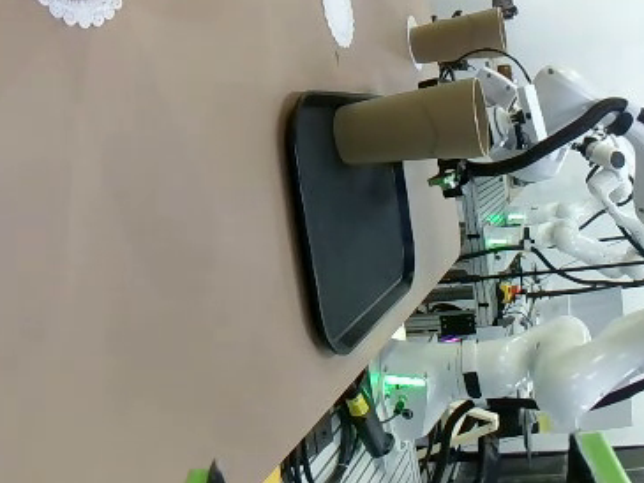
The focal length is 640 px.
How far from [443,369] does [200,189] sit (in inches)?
30.47

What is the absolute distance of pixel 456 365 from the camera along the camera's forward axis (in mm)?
1104

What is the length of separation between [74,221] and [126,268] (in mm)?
51

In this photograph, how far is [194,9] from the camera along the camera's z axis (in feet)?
1.467

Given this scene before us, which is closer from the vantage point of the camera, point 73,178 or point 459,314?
point 73,178

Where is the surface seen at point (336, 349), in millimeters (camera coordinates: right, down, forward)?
(13, 108, 633)

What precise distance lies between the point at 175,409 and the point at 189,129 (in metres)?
0.192

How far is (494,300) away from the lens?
2.687 metres

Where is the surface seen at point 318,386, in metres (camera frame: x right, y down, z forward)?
(-0.005, 0.144, 0.623)

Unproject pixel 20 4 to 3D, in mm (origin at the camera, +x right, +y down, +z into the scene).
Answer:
(-158, -119, 290)

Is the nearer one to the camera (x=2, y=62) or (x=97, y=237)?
(x=2, y=62)

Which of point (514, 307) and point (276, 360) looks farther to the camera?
point (514, 307)

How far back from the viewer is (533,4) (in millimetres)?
3380

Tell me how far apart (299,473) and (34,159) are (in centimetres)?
65.4

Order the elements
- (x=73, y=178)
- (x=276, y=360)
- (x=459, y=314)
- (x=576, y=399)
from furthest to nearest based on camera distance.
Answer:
(x=459, y=314) → (x=576, y=399) → (x=276, y=360) → (x=73, y=178)

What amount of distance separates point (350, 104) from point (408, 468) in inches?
33.28

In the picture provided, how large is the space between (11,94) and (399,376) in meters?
0.948

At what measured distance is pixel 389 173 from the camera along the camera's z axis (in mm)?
884

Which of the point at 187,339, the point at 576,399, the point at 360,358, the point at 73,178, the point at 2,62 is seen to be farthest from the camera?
the point at 576,399

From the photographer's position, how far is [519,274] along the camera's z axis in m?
2.730

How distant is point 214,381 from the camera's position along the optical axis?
1.479 feet

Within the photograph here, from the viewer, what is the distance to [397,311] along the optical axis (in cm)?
85.1

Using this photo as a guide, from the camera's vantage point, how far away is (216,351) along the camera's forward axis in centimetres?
45.9
